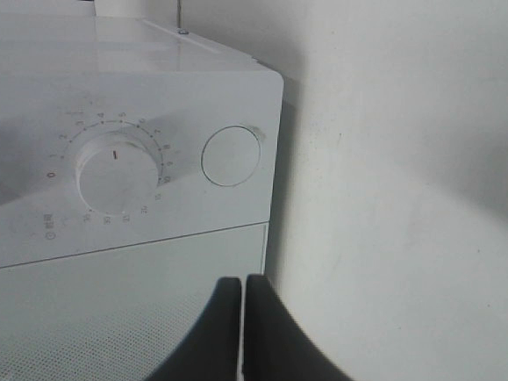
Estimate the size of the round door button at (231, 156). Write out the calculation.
Physical span ≈ 3.4 cm
Edges: (231, 126), (231, 185)
Span in pixels = 185 - 126 = 59 px
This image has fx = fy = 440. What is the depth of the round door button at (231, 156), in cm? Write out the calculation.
Distance from the camera = focal length * physical span / span in pixels = 440 * 3.4 / 59 = 25.4 cm
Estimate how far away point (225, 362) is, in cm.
7.6
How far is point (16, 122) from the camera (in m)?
0.191
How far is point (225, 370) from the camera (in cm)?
7.4
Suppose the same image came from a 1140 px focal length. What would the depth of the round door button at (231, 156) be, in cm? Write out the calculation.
Distance from the camera = focal length * physical span / span in pixels = 1140 * 3.4 / 59 = 65.7 cm
